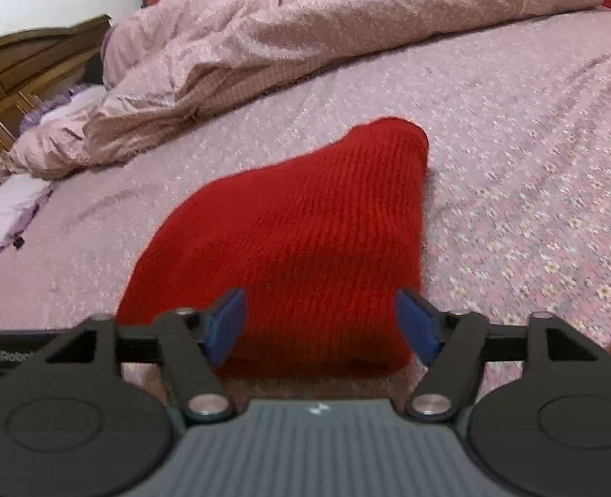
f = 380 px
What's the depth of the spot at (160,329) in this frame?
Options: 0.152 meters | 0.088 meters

0.088 meters

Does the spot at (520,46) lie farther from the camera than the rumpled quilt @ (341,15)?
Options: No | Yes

No

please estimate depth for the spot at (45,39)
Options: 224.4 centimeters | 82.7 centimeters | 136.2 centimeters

136.2 centimeters

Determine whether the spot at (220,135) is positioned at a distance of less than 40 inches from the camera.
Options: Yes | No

Yes

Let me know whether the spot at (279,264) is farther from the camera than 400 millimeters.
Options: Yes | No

No

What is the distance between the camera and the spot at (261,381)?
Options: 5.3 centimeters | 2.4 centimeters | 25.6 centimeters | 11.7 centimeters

25.6 centimeters

